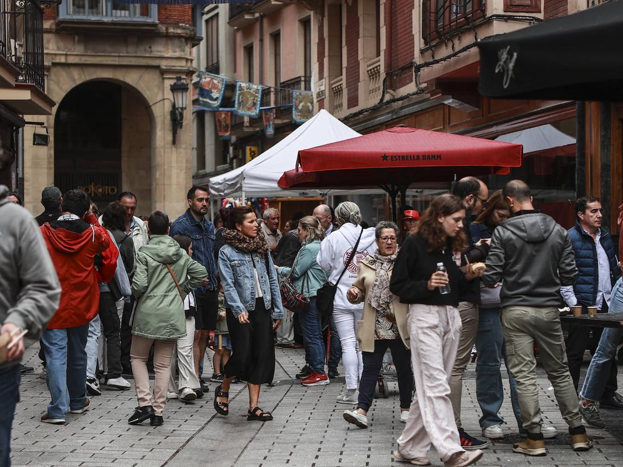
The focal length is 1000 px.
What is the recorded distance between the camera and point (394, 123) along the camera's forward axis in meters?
23.6

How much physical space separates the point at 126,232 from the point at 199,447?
378 cm

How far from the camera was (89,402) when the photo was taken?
9516 millimetres

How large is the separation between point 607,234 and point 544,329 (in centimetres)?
311

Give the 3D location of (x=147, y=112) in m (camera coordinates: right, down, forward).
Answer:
(-4.55, -3.38, 27.72)

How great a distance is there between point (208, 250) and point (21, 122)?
6.98 metres

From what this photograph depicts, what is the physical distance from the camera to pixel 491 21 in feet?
54.2

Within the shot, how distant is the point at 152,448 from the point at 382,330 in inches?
79.9

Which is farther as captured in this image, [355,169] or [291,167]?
[291,167]

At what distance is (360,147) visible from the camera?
10379 millimetres

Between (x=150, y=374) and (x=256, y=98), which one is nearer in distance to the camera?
(x=150, y=374)

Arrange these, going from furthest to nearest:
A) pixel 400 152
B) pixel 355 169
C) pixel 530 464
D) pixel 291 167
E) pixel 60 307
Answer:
pixel 291 167 → pixel 355 169 → pixel 400 152 → pixel 60 307 → pixel 530 464

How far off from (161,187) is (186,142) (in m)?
1.39

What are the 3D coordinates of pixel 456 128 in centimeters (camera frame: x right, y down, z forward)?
(289, -210, 1984)

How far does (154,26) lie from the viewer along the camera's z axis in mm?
25545

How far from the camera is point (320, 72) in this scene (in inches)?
1162

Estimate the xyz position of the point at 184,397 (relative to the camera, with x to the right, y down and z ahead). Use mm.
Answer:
(-1227, 1588, 9673)

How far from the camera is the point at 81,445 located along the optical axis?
7.57 metres

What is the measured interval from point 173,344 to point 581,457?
12.0ft

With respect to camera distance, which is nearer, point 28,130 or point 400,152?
point 400,152

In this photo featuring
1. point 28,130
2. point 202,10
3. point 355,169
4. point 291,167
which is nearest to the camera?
point 355,169

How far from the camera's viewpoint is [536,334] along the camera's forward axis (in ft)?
22.8

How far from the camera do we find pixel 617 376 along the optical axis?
1073 centimetres
